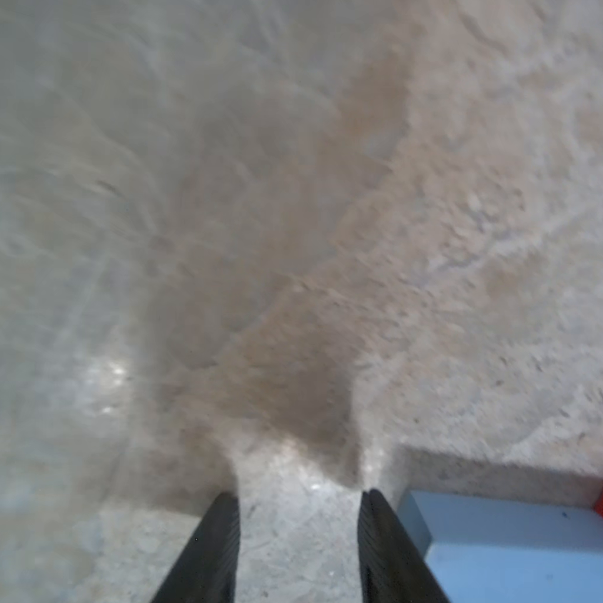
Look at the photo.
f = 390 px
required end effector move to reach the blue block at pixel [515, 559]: right by 5.1 centimetres, then down by 1.0 centimetres, then back by 0.6 centimetres
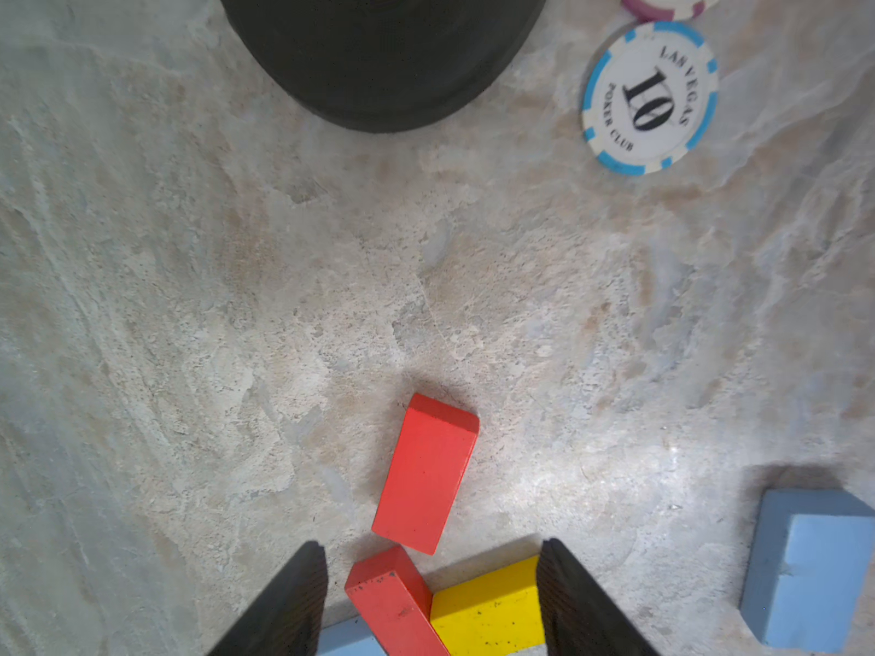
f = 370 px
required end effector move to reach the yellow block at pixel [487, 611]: right by 2.3 centimetres, then down by 8.2 centimetres, then forward by 3.1 centimetres
